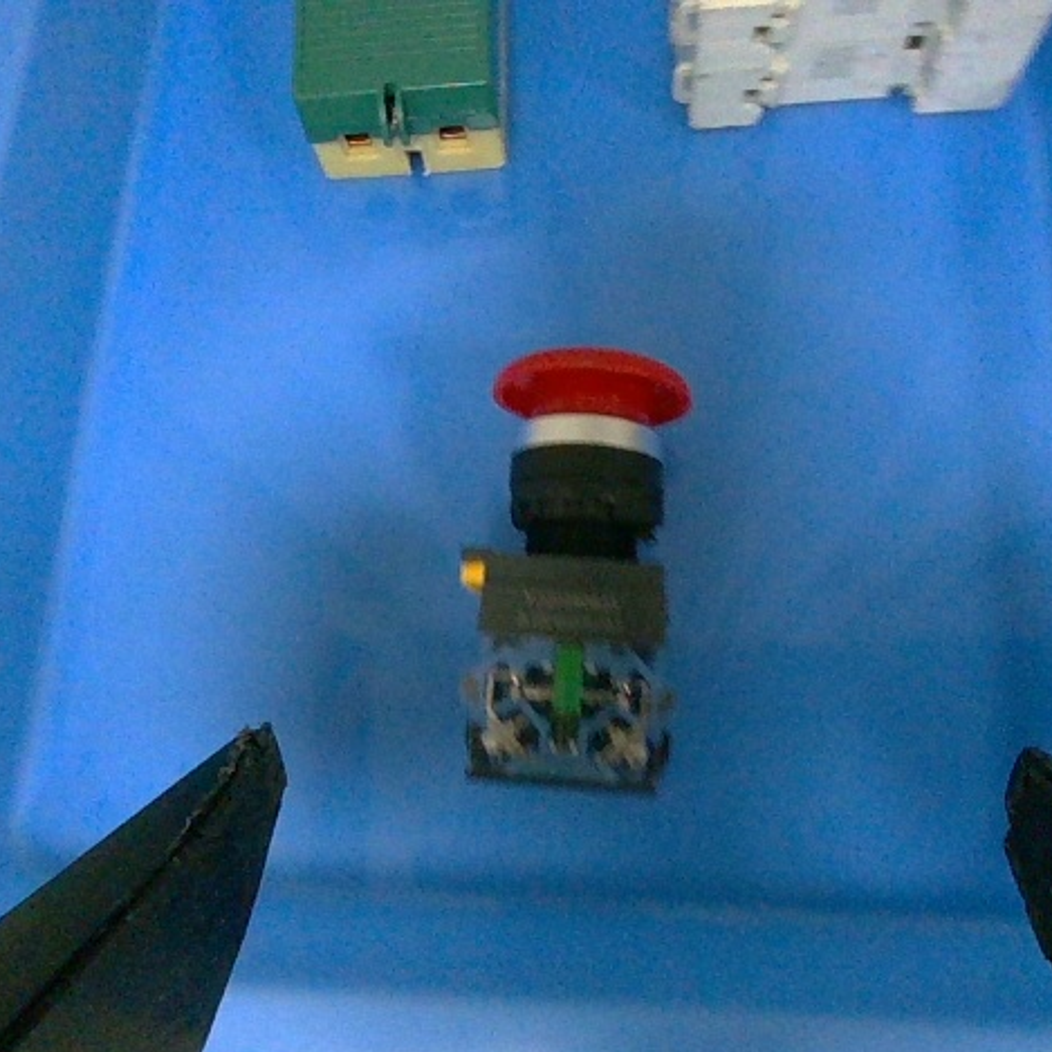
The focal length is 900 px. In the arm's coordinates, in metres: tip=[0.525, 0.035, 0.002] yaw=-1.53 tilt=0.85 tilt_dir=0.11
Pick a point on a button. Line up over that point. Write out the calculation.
Button: pixel (582, 584)
Where the gripper would land: (616, 774)
Error right in the picture ≈ -0.006 m
Error up in the picture ≈ 0.030 m
Picture right, in the arm's axes = (cos(yaw), sin(yaw)) = (cos(-1.53), sin(-1.53)) = (0.041, -0.999)
Picture up, in the arm's axes = (-sin(yaw), cos(yaw)) = (0.999, 0.041)
Move = error right × picture right + error up × picture up = -0.006 × (0.041, -0.999) + 0.030 × (0.999, 0.041) = (0.030, 0.007) m
Target = tip + move = (0.525, 0.035) + (0.030, 0.007) = (0.555, 0.042) m
Length of the move = √(0.030² + 0.007²) = 0.031 m
Already lined up (within 0.02 m)? 0.031 ≥ 0.02, so no
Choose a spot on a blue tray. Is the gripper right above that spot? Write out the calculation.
Blue tray: pixel (97, 449)
Where the gripper would land: (616, 774)
Error right in the picture ≈ -0.115 m
Error up in the picture ≈ 0.071 m
Picture right, in the arm's axes = (cos(yaw), sin(yaw)) = (cos(-1.53), sin(-1.53)) = (0.041, -0.999)
Picture up, in the arm's axes = (-sin(yaw), cos(yaw)) = (0.999, 0.041)
Move = error right × picture right + error up × picture up = -0.115 × (0.041, -0.999) + 0.071 × (0.999, 0.041) = (0.066, 0.118) m
Target = tip + move = (0.525, 0.035) + (0.066, 0.118) = (0.591, 0.153) m
Length of the move = √(0.066² + 0.118²) = 0.135 m
Lined up (within 0.02 m)? 0.135 ≥ 0.02, so no
